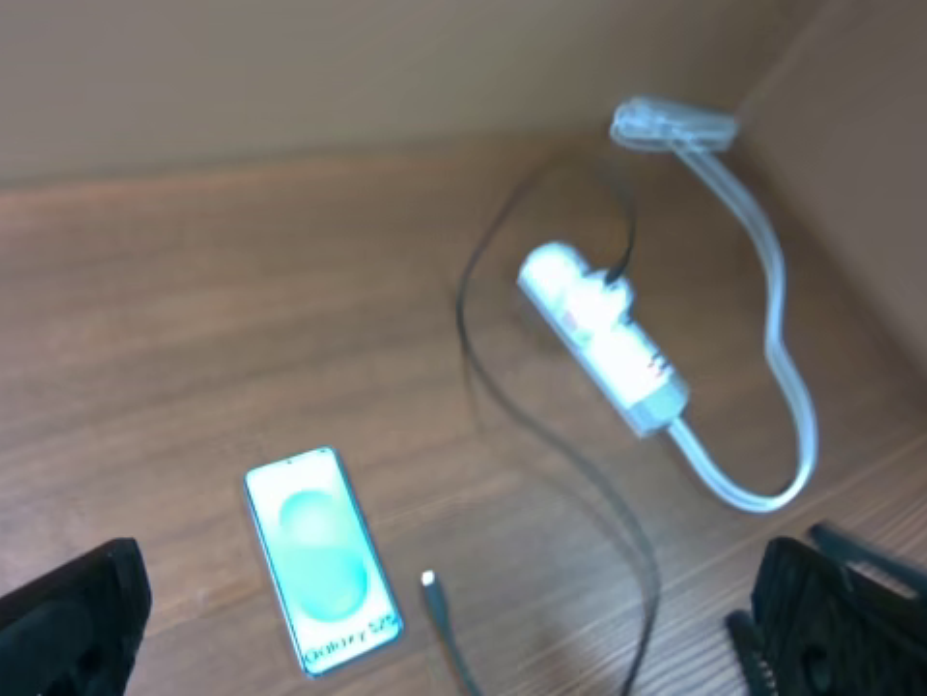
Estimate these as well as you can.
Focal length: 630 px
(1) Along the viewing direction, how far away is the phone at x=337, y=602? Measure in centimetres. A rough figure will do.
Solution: That's 43 centimetres.
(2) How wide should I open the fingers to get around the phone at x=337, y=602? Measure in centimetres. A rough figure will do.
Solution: Maybe 7 centimetres.
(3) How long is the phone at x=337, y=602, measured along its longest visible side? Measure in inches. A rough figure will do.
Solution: Approximately 6 inches.
